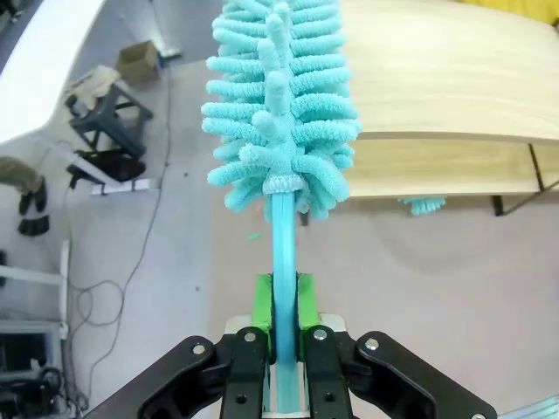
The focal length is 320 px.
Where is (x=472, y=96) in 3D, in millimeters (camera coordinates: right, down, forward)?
(186, -115, 254)

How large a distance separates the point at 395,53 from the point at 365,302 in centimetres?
41.6

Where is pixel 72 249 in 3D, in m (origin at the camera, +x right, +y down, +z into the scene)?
(-1.240, 0.205, 1.606)

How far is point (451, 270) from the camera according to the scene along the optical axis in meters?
0.534

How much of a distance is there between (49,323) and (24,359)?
28.5 cm

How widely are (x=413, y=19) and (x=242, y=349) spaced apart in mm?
356

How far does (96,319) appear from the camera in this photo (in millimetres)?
1478

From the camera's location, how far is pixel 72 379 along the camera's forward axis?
55.32 inches

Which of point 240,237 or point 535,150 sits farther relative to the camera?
point 240,237

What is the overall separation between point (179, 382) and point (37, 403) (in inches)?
78.67

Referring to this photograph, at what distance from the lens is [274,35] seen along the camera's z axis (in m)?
0.111

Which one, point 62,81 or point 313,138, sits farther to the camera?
point 62,81

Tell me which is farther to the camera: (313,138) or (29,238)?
(29,238)

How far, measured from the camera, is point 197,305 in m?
1.416

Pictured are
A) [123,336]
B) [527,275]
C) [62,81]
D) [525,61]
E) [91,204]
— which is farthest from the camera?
[91,204]

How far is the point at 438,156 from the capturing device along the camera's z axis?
1.401ft

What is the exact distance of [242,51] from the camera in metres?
0.118

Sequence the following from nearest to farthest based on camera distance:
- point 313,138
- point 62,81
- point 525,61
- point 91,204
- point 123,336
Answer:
point 313,138
point 525,61
point 62,81
point 123,336
point 91,204

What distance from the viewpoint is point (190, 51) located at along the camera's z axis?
1819 millimetres

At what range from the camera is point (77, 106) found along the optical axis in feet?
4.160

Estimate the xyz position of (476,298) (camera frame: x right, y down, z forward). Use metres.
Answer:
(0.372, 0.161, 0.513)

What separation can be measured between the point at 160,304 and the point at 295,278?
1.505 m

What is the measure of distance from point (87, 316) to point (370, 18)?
1856 millimetres
